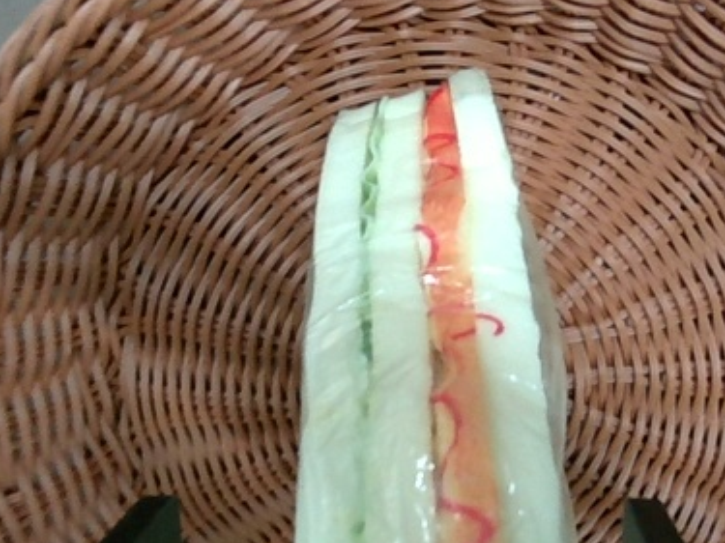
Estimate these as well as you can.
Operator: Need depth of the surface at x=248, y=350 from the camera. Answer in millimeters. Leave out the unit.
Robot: 248
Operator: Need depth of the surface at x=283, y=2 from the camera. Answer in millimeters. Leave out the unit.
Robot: 215
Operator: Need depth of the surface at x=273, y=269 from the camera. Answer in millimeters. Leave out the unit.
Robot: 245
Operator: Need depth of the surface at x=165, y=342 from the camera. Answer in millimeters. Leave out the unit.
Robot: 250
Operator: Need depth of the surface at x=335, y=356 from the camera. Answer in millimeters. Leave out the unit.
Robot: 153
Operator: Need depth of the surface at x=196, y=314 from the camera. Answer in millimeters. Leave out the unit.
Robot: 247
